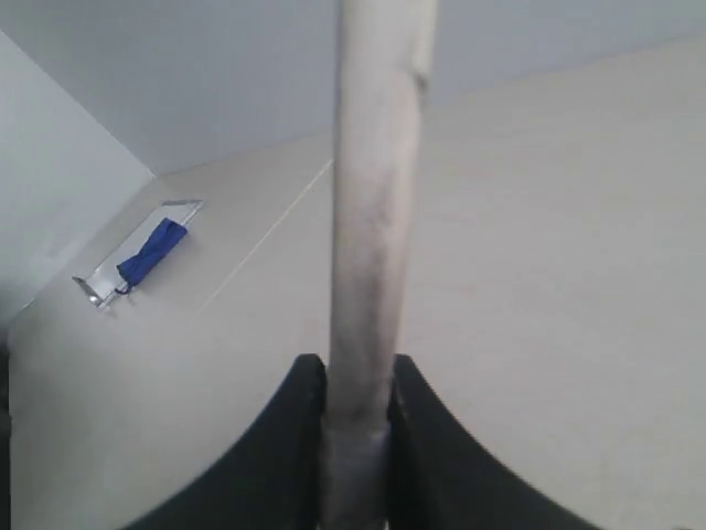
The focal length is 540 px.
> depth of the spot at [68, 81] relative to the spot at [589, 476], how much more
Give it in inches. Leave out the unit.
42.3
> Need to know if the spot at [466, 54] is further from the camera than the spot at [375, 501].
yes
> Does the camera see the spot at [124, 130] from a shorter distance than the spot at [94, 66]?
no
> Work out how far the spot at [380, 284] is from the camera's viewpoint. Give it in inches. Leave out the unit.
3.0
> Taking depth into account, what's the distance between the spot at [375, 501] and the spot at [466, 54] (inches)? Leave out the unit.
22.8
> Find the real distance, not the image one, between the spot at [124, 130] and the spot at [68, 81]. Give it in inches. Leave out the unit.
6.4
